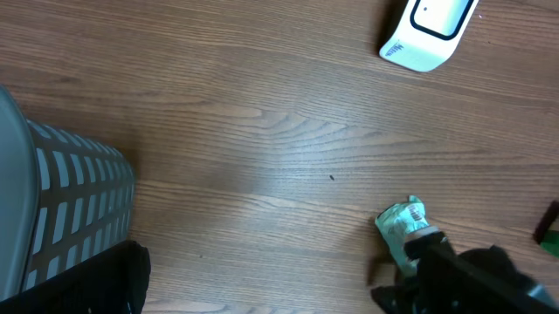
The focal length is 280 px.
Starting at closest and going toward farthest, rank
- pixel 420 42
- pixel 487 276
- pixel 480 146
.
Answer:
pixel 487 276
pixel 420 42
pixel 480 146

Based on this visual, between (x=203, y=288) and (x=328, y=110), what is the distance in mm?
315

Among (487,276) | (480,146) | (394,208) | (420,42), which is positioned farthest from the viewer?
(480,146)

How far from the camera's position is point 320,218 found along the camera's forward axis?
1.384 ft

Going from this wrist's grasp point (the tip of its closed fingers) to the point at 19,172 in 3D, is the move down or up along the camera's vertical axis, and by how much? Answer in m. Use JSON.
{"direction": "up", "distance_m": 0.027}

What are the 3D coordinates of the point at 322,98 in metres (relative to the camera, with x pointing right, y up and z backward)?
(0.061, 0.088, -0.424)

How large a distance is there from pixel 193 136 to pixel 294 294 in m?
0.273

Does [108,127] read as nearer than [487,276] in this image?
No

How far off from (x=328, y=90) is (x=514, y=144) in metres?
0.330

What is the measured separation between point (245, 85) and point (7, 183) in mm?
310

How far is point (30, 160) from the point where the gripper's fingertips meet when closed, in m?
0.130

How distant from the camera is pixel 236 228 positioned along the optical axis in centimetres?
40.6

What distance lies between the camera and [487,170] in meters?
0.460

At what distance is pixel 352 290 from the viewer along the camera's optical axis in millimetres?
428

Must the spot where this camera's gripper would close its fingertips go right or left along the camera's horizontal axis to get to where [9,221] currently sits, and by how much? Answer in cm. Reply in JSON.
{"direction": "left", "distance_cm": 12.6}

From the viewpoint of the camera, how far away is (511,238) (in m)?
0.465

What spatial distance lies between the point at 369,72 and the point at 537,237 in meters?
0.398

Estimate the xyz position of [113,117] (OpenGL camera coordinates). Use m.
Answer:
(-0.230, 0.056, -0.385)

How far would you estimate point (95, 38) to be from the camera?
0.383 m

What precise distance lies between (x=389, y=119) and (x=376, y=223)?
161 mm

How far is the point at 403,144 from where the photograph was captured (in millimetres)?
440

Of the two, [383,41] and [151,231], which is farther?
[383,41]

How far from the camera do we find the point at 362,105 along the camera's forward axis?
0.432m

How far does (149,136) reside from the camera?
0.391 meters

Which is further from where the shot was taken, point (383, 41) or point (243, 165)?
point (383, 41)

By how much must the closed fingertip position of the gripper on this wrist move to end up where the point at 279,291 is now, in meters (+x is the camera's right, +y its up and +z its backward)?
(-0.002, -0.162, -0.318)

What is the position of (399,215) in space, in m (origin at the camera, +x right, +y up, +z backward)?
(0.170, -0.084, -0.408)
